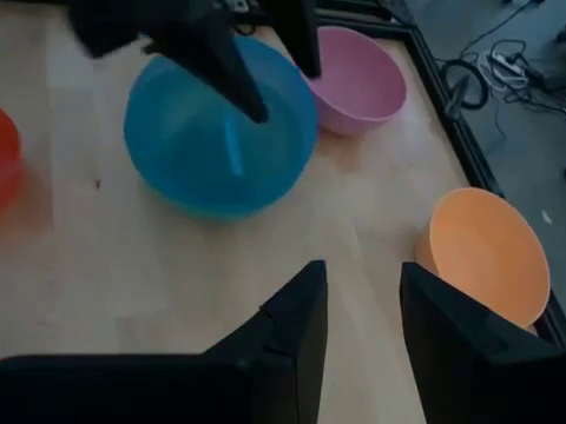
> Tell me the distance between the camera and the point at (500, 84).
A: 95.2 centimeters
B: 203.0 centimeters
B
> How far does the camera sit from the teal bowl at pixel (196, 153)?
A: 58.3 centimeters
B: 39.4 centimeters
B
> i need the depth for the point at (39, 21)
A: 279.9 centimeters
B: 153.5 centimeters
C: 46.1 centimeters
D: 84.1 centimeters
C
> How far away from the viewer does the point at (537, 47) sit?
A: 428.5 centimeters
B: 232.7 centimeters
B
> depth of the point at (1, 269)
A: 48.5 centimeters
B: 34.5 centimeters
B
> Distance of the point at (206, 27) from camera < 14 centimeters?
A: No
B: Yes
A
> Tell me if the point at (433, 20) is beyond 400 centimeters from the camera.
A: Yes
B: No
B
